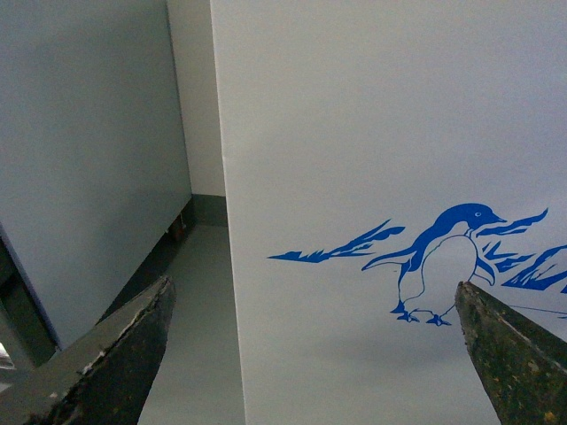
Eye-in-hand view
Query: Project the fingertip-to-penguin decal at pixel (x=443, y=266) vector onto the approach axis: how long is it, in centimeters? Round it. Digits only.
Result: 16
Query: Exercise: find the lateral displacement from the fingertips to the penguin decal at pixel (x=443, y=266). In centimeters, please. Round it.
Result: 13 right
